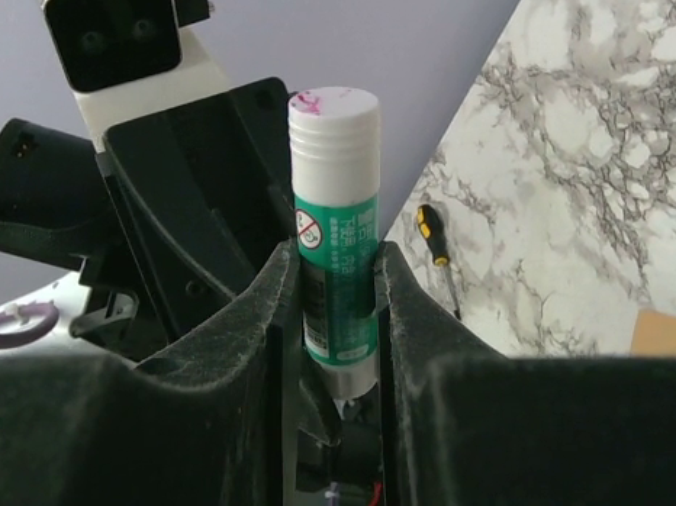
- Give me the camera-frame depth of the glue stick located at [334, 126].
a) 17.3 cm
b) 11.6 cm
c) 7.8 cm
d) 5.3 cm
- b
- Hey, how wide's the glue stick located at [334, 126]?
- 1.8 cm
